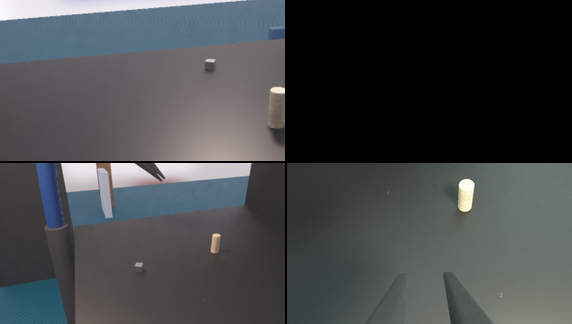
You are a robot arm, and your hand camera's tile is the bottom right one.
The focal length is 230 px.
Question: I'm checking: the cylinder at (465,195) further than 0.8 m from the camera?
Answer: No.

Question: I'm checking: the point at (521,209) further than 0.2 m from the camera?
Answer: Yes.

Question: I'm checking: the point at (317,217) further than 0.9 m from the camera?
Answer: No.

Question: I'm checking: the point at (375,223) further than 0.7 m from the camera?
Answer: No.

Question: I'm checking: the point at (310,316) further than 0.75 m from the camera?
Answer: No.

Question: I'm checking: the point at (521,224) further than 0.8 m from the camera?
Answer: No.

